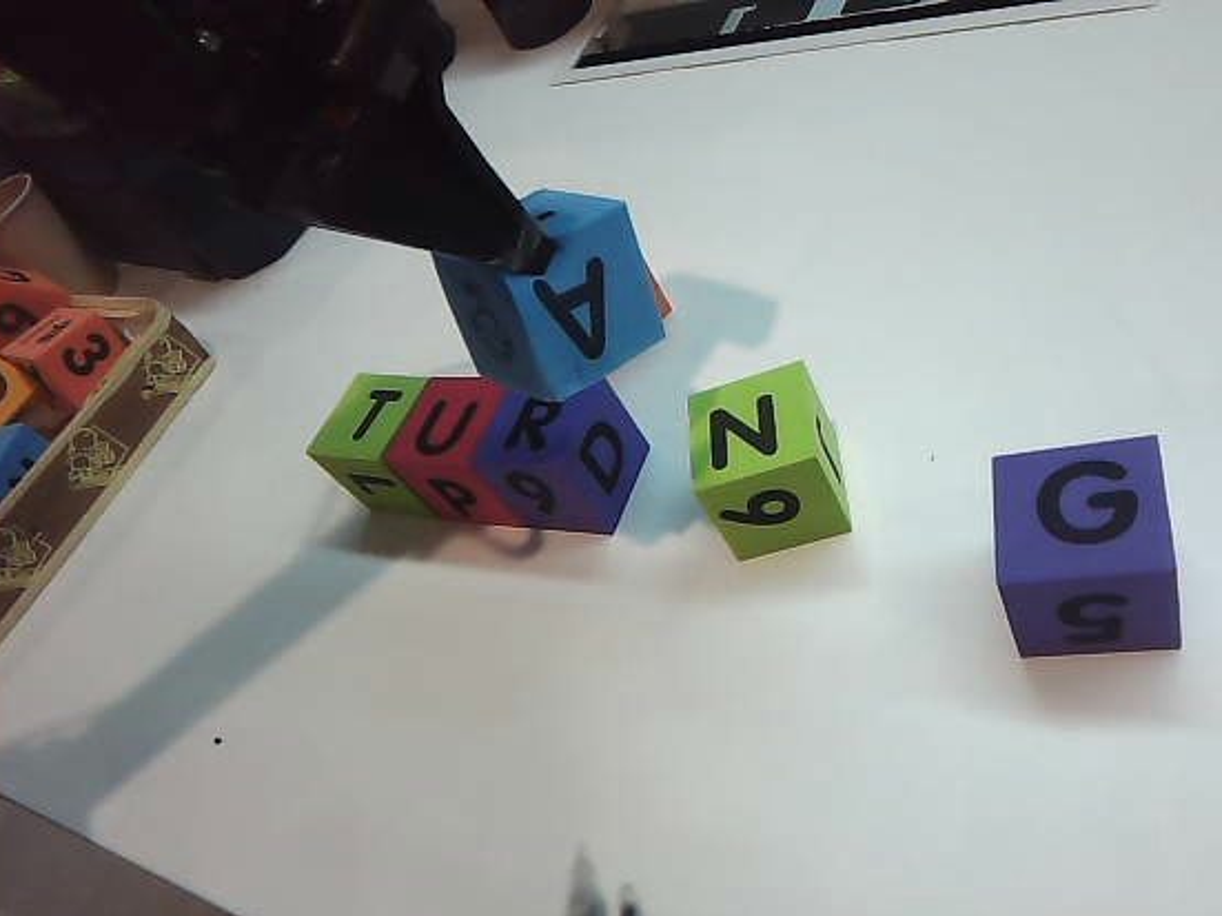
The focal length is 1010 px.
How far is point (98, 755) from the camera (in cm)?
50.2
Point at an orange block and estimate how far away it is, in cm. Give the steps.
Pixel: (72, 344)
Edge pixels: (40, 380), (101, 315)
Size in pixels = √((101 - 40)² + (380 - 315)²) = 89 px
Physical size ≈ 5.7 cm
Distance = focal length × physical size / size in pixels = 1010 × 5.7 / 89 = 64.7 cm
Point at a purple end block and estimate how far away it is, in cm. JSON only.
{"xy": [1085, 566], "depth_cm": 30.2}
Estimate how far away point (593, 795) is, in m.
0.38
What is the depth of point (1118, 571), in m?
0.30
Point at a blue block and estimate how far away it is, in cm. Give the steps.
Pixel: (553, 331)
Edge pixels: (462, 334), (643, 254)
Size in pixels = √((643 - 462)² + (334 - 254)²) = 198 px
Physical size ≈ 6.8 cm
Distance = focal length × physical size / size in pixels = 1010 × 6.8 / 198 = 34.7 cm
